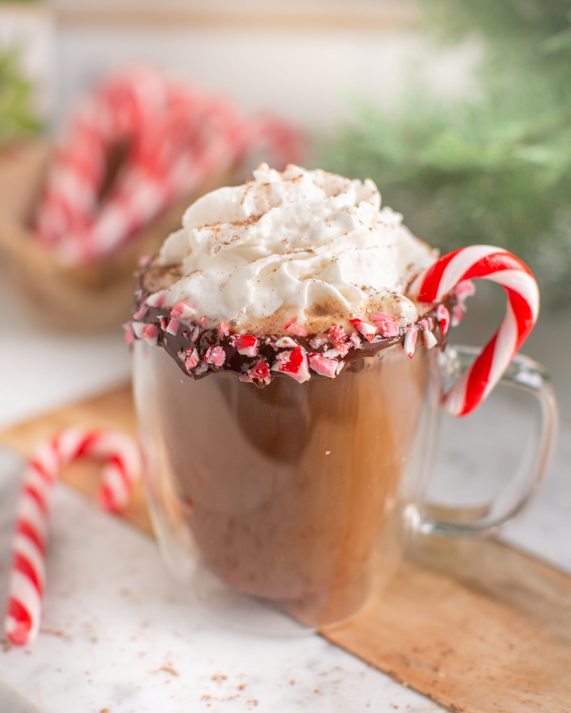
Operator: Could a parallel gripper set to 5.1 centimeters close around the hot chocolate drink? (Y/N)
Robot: N
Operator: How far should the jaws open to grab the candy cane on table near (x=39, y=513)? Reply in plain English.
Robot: I'd say 3.3 centimeters.
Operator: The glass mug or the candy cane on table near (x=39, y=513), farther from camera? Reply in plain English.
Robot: Farther: the candy cane on table
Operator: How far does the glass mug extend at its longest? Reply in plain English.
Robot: That's around 11.6 centimeters.
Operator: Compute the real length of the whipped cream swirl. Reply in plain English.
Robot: Around 7.3 centimeters, longest side.
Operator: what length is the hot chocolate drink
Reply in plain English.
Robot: Around 12.1 centimeters long.
